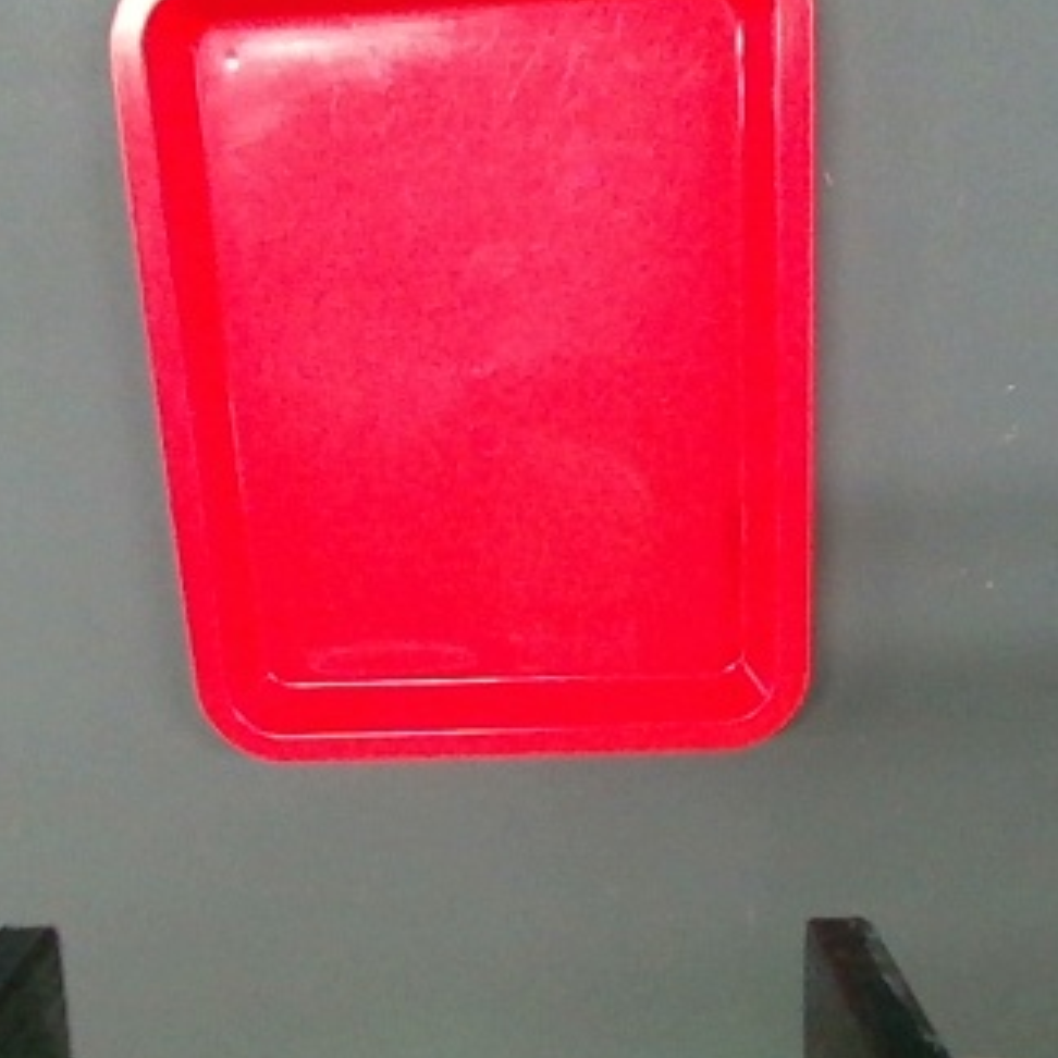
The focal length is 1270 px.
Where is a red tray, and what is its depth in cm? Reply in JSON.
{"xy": [471, 331], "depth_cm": 52.8}
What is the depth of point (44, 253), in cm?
52.9
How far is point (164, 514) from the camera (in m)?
0.557
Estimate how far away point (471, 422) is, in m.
0.539
